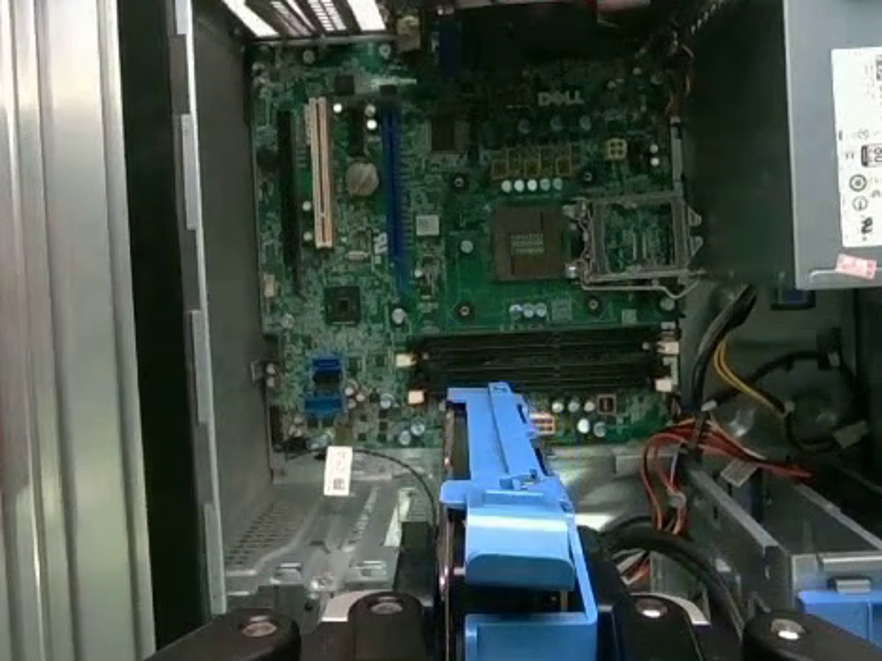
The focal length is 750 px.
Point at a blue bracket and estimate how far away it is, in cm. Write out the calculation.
Location: (532, 660)
Opposite edges: (464, 556), (579, 543)
Apparent size = sqrt((579 - 464)^2 + (556 - 543)^2) = 116 px
True size ≈ 1.9 cm
Distance = focal length * true size / apparent size = 750 * 1.9 / 116 = 12.3 cm
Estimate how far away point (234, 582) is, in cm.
30.8
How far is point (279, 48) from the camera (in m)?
0.44
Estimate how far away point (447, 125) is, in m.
0.43
